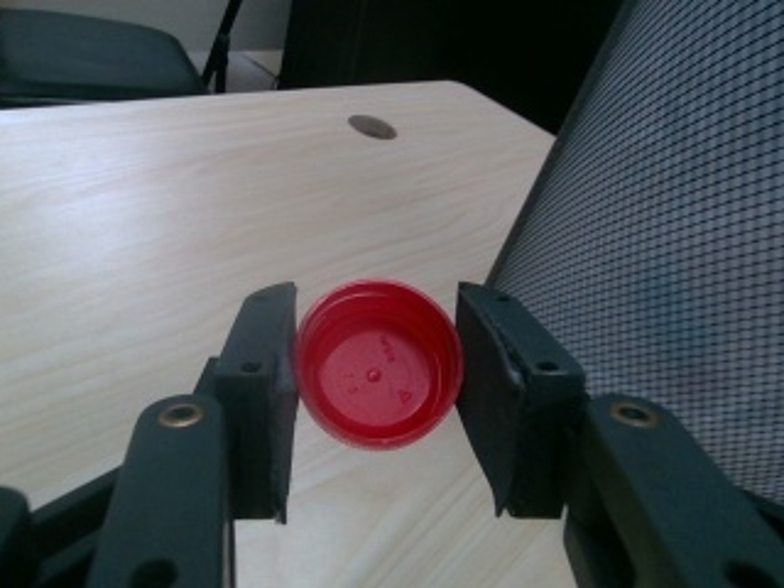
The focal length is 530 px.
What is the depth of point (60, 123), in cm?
37.6
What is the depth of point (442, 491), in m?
0.23
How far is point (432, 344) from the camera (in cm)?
9.7
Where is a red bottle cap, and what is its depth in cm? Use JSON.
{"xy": [378, 354], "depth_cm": 9.8}
